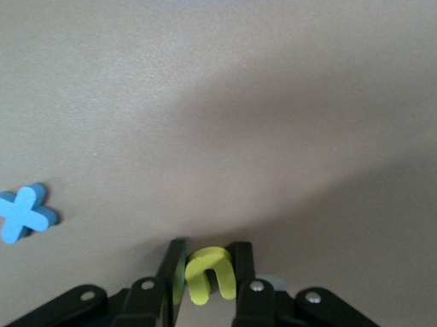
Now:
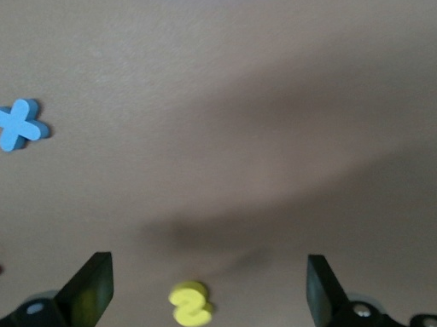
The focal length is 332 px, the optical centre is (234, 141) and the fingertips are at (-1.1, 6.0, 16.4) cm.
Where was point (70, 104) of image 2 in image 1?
[79, 185]
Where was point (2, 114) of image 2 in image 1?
[5, 203]
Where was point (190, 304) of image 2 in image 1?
out of view
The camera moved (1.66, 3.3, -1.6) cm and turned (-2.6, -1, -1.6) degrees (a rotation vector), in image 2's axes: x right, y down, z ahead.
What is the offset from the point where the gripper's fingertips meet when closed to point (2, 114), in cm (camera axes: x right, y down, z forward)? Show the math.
Same point in image 1: (5, 203)
Lens distortion: small
Corrected for the turn = (5, 203) rotated by (2.6, 1, 1.6) degrees = (14, 181)
Disparity in y = 181 - 114 = 67 px
Pixels from centre = 181 - 141 = 40 px
Depth = (focal length * move down - pixels from centre * move ahead) / disparity = (332 * 3.3 - 40 * (-1.6)) / 67 = (1095.6 - (-64)) / 67 = 1159.6 / 67 = 17.3 cm
Right of the camera = (x - centre x) * depth / focal length = (2 - 234) * 17.3 / 332 = -12.1 cm
Down from the camera = (y - centre y) * depth / focal length = (114 - 141) * 17.3 / 332 = -1.4 cm
Offset = (right, down, depth) - fingertips = (-12.1, -1.4, 17.3) - (-1.1, 6.0, 16.4) = (-11.0, -7.4, 0.9) cm
Between the fingers? no
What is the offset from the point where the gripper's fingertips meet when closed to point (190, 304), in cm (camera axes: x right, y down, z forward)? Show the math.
Same point in image 1: out of view, so can't triangulate
Estimated depth: about 18.2 cm
Right of the camera = (x - centre x) * depth / focal length = (190 - 234) * 18.2 / 332 = -2.4 cm
Down from the camera = (y - centre y) * depth / focal length = (304 - 141) * 18.2 / 332 = 8.9 cm
Offset = (right, down, depth) - fingertips = (-2.4, 8.9, 18.2) - (-1.1, 6.0, 16.4) = (-1.3, 2.9, 1.8) cm
Between the fingers? no
